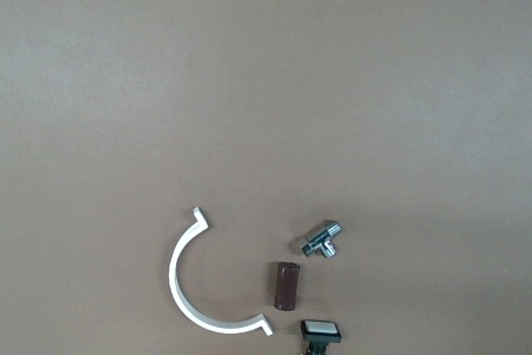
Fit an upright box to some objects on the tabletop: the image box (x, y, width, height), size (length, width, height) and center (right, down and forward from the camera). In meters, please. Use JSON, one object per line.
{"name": "white curved plastic part", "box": [169, 207, 104, 129], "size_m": [0.192, 0.093, 0.019], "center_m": [-0.079, 0.146, 0.609]}

